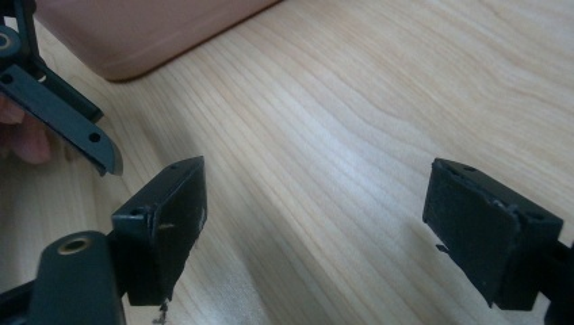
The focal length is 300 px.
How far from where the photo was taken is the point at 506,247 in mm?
62

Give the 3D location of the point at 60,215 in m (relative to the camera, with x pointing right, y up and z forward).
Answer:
(-0.109, -0.026, 0.141)

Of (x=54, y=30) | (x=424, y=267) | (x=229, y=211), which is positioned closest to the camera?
(x=424, y=267)

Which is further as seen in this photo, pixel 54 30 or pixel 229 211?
pixel 54 30

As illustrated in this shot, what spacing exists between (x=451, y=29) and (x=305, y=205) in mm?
130

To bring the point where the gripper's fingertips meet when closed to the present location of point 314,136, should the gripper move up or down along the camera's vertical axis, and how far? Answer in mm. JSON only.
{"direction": "up", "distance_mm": 19}

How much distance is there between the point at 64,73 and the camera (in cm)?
20.0

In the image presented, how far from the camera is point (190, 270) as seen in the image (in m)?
0.117

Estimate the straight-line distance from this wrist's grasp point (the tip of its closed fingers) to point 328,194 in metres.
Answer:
0.016

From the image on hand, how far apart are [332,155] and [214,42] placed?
11.6 cm

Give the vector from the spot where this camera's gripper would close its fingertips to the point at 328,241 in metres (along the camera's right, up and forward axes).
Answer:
(0.007, -0.024, 0.001)

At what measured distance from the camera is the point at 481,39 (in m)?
0.154

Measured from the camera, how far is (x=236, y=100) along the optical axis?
6.30 inches

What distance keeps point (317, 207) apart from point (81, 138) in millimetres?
85

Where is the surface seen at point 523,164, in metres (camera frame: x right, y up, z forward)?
(0.094, -0.001, 0.116)

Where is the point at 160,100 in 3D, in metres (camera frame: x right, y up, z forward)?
(-0.073, 0.036, 0.170)

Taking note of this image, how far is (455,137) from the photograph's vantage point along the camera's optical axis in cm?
12.7

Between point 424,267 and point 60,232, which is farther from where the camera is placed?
point 60,232

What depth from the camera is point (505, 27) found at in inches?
6.11

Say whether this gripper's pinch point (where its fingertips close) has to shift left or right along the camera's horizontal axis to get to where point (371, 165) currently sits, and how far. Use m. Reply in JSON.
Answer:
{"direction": "right", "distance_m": 0.028}

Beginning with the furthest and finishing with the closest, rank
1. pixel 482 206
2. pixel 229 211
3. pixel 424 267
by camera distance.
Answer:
pixel 229 211, pixel 424 267, pixel 482 206

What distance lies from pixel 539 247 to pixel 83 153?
0.393ft

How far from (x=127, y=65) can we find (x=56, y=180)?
0.247 feet

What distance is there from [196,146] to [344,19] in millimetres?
118

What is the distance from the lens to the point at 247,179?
0.439ft

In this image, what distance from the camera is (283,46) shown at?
0.177 metres

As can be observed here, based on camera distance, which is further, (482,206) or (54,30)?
(54,30)
